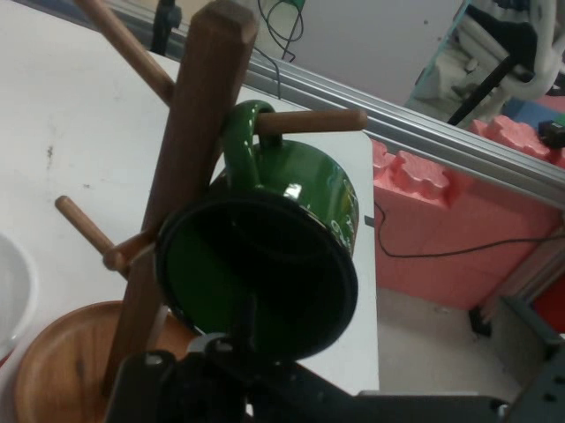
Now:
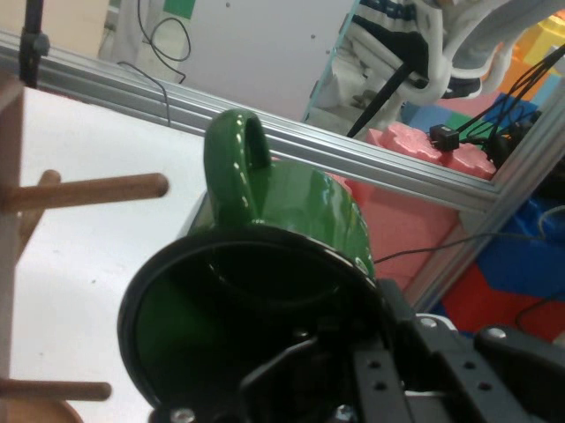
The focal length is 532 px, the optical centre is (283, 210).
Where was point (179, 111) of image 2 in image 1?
[290, 89]
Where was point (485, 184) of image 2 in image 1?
out of view
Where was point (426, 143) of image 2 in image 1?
[534, 138]
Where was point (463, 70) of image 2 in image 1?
out of view
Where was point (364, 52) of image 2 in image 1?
[470, 42]
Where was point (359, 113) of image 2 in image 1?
[457, 106]
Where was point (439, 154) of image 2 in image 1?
[547, 151]
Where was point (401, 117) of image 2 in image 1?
[501, 113]
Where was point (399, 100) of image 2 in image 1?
[503, 95]
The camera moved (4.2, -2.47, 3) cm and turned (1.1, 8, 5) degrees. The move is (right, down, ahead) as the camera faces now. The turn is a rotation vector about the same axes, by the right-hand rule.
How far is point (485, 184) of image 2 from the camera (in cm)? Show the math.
In image 1: out of view, so can't triangulate
Estimated depth ~ 128.7 cm
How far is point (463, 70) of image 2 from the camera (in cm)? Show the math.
In image 1: out of view, so can't triangulate
Estimated depth ~ 211.9 cm
